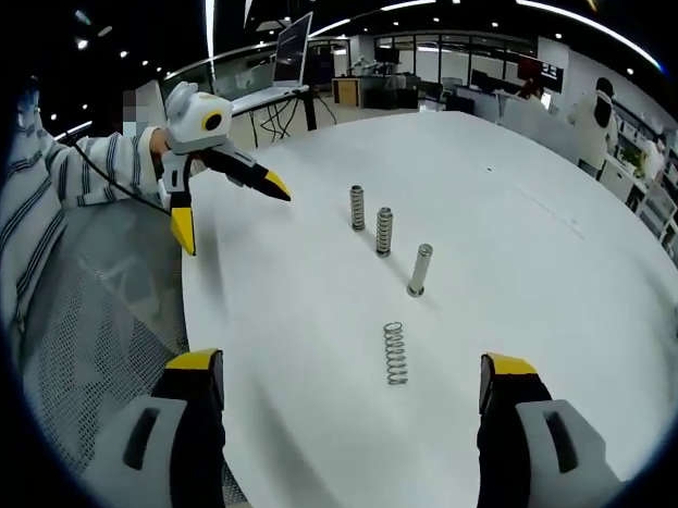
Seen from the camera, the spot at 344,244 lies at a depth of 27.3 cm.
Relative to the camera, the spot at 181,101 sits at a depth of 16.6 cm.
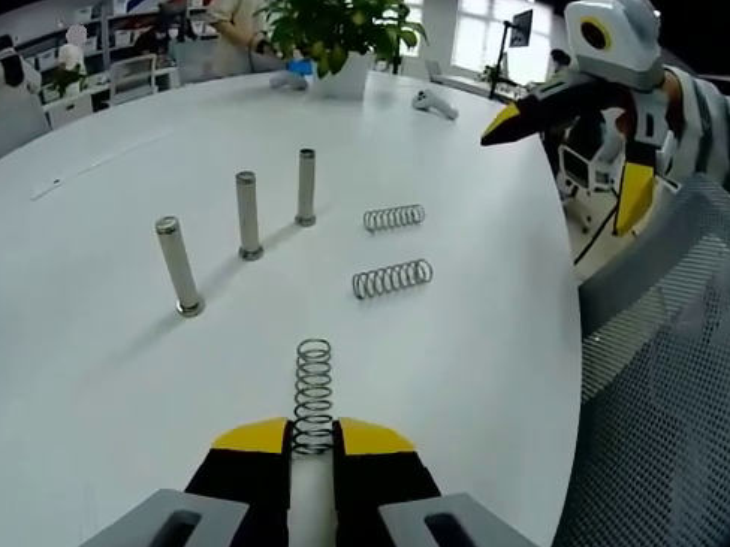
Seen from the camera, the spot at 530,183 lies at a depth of 42.7 cm.
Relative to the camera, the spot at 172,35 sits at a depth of 276.6 cm.
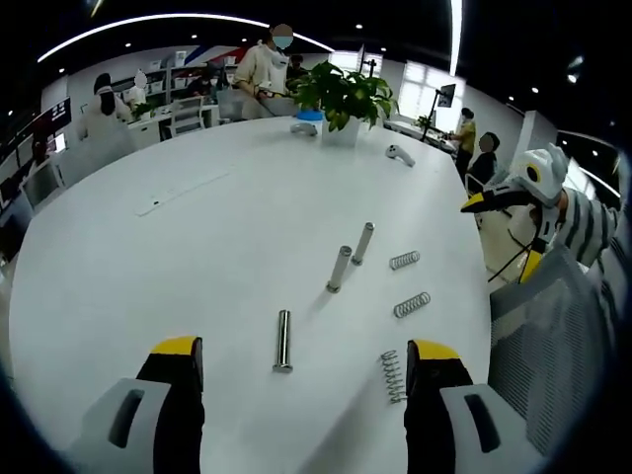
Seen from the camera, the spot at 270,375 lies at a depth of 15.0 cm.
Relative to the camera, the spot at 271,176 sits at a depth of 43.5 cm.
